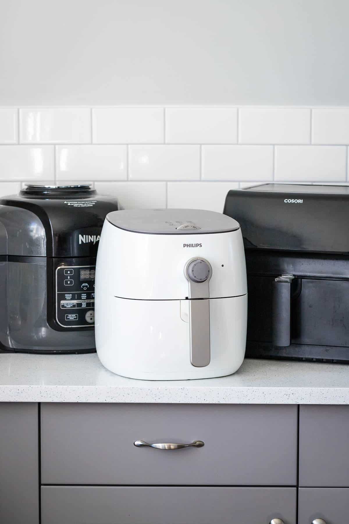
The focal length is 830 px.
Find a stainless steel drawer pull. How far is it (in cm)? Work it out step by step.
Location: (169, 444)
Edge pixels: (133, 443), (203, 444)
Span in pixels = sqrt((203 - 133)^2 + (444 - 443)^2) = 70 px
Real span ≈ 12.2 cm
Distance from the camera = focal length * real span / span in pixels = 830 * 12.2 / 70 = 144.7 cm
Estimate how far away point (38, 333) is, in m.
1.614
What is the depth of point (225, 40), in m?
1.848
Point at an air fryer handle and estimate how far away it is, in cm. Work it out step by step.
Location: (282, 310)
Edge pixels: (280, 345), (283, 274)
Span in pixels = sqrt((283 - 280)^2 + (345 - 274)^2) = 71 px
Real span ≈ 13.0 cm
Distance from the camera = focal length * real span / span in pixels = 830 * 13.0 / 71 = 152.0 cm
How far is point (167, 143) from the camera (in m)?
1.940
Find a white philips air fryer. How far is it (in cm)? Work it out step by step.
Location: (170, 294)
Edge pixels: (165, 210), (174, 379)
Span in pixels = sqrt((174 - 165)^2 + (379 - 210)^2) = 169 px
Real span ≈ 29.4 cm
Distance from the camera = focal length * real span / span in pixels = 830 * 29.4 / 169 = 144.4 cm
